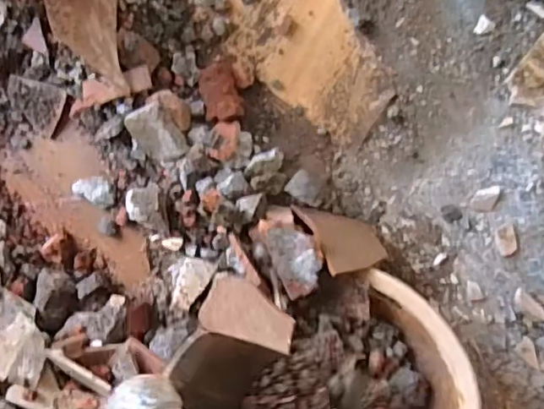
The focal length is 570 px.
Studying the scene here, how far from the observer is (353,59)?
869 millimetres

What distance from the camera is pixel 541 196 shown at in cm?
87.0

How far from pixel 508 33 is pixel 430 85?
13.7cm

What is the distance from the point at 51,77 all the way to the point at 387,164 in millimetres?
535

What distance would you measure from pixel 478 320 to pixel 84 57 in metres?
0.721

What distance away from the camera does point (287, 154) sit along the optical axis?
881mm

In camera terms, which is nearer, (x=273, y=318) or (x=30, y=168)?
(x=273, y=318)

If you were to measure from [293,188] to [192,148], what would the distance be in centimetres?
16.3

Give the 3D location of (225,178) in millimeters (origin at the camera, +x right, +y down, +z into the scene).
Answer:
(-70, -38, 841)

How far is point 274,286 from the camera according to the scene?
0.790 meters

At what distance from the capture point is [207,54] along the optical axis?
87.8cm

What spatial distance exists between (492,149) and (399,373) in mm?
370

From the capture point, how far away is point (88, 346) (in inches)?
33.13

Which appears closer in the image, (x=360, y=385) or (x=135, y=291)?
(x=360, y=385)

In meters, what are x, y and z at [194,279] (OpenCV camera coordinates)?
(-0.120, 0.116, 0.879)

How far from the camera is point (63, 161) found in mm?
906

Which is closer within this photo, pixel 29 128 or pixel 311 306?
pixel 311 306

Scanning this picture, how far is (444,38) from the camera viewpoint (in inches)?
34.07

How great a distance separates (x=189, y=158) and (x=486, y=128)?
0.456 m

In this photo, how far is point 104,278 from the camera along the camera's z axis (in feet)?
2.929

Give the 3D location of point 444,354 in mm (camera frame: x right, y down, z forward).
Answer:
(235, 204, 771)
